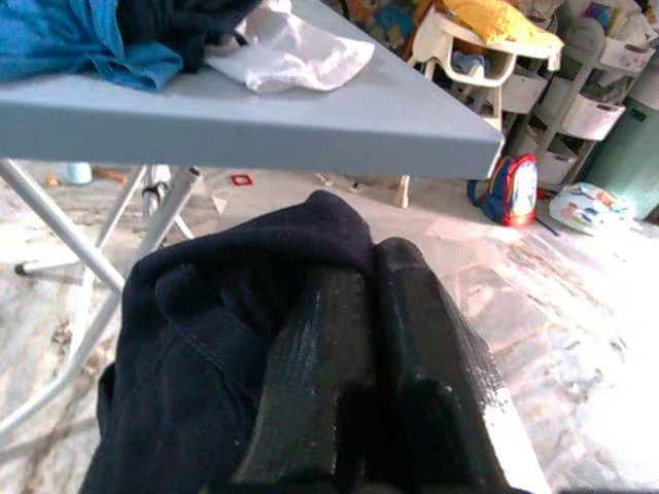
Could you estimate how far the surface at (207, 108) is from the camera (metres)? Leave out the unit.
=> 0.297
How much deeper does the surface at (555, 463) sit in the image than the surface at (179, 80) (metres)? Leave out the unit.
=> 0.643
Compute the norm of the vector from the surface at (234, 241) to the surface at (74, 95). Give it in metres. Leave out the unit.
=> 0.249
